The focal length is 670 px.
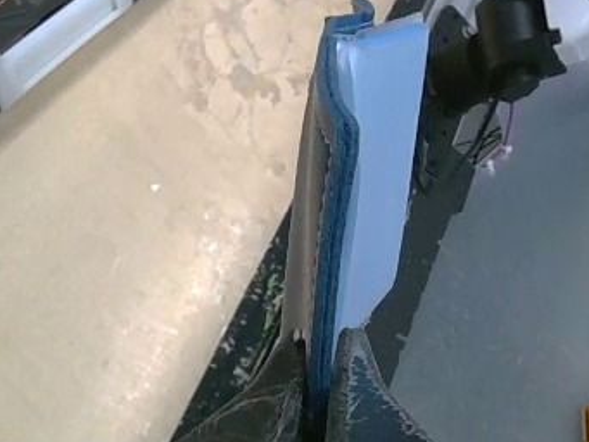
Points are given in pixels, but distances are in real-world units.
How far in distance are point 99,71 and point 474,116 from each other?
1.278 ft

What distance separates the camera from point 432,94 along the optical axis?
0.652 m

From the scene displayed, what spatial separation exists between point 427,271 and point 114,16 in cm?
33.6

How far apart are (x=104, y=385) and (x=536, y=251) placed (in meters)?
0.479

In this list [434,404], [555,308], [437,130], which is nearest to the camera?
[434,404]

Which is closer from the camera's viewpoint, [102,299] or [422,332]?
[102,299]

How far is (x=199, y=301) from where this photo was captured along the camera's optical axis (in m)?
0.482

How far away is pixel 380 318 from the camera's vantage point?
564mm

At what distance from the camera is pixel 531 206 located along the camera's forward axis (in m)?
0.726

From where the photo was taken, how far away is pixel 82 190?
45.2 centimetres

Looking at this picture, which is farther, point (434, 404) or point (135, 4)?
point (434, 404)

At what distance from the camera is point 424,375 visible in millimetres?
578

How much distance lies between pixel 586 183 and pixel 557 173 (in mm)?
61

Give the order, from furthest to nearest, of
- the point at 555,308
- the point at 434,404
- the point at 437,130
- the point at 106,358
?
the point at 555,308
the point at 437,130
the point at 434,404
the point at 106,358

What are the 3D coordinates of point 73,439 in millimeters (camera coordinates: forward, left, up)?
(415, 132, -131)

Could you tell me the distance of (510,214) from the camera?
2.300 ft

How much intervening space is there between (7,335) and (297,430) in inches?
14.26

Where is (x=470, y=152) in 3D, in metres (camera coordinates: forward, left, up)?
(0.681, -0.182, 0.070)

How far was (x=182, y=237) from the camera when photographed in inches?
19.13

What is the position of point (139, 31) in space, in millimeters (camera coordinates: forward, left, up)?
(502, 111, 137)

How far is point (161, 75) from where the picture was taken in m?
0.504

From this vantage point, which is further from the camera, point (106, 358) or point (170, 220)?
point (170, 220)

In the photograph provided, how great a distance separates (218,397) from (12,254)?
16.4 centimetres
